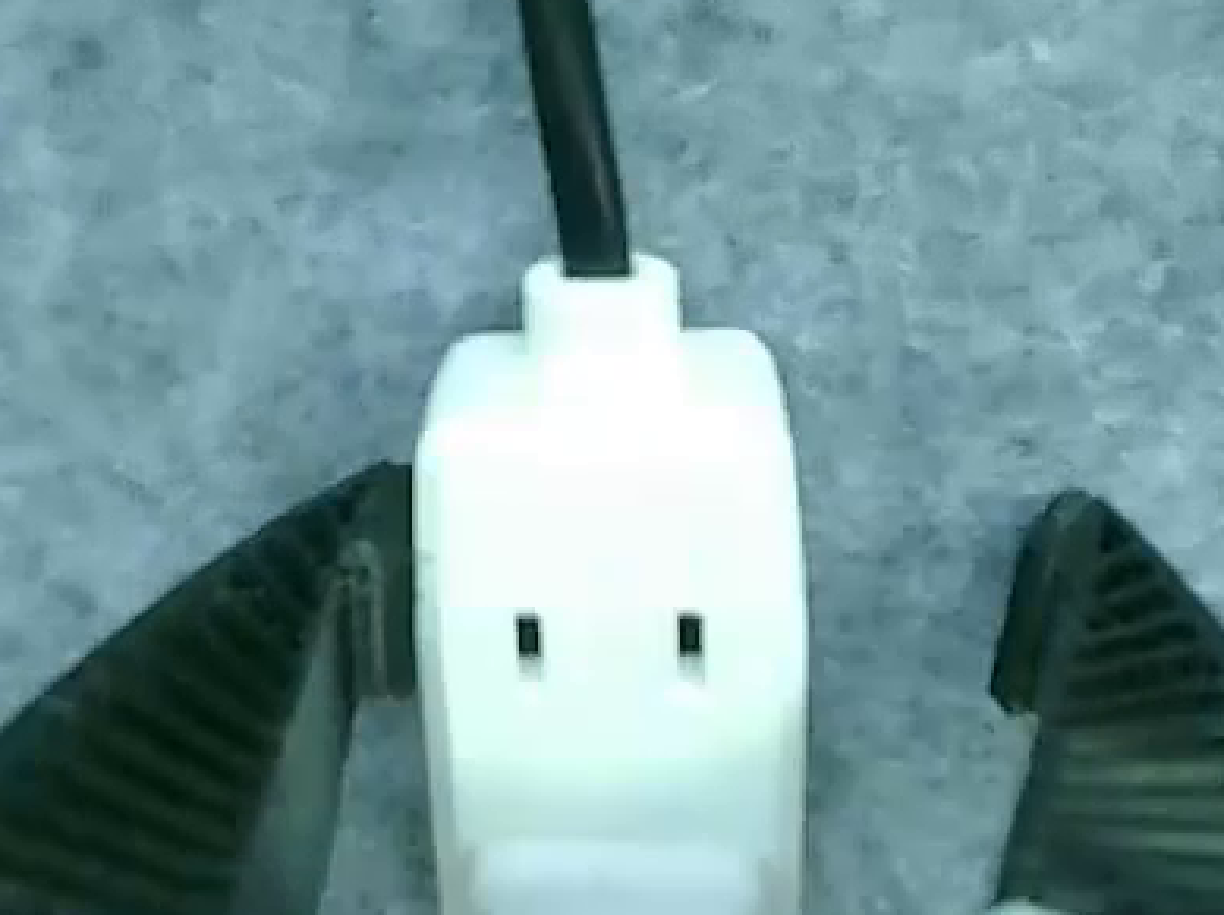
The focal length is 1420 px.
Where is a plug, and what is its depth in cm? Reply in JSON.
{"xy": [608, 514], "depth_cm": 10.6}
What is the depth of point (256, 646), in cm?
10.3
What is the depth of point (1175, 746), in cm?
9.4
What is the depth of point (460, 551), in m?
0.11
